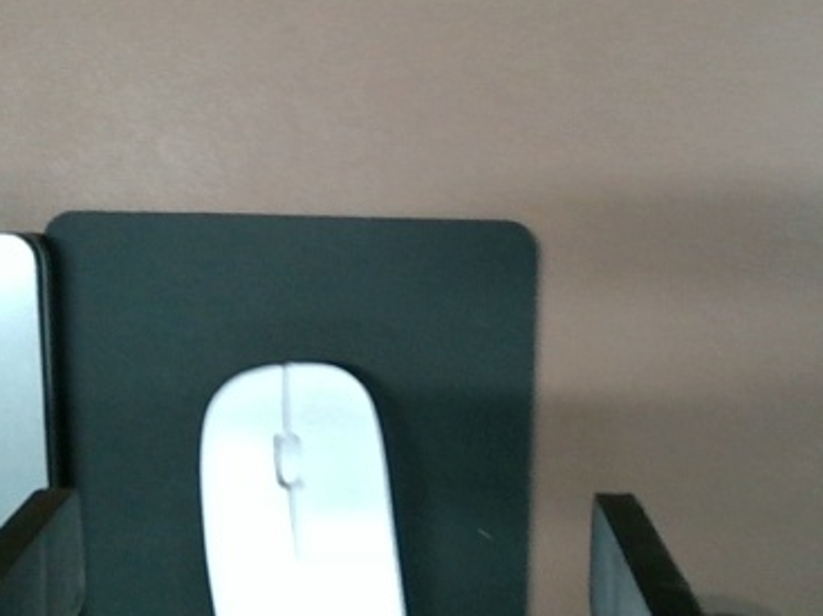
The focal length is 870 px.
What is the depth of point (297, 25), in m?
0.279
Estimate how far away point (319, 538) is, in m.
0.268
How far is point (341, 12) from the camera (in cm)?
27.8
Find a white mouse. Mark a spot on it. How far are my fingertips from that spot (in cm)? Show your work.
Where the fingertips would meet: pixel (336, 541), depth ≈ 16.4 cm
White mouse: pixel (306, 540), depth ≈ 26.8 cm
Forward = object depth - fingertip depth = 26.8 - 16.4 = 10.4 cm
Right of the fingertips ≈ -1.6 cm
Down from the fingertips ≈ 3.9 cm
Distance = √(forward² + right² + down²) = √(10.4² + (-1.6)² + 3.9²) = 11.2 cm
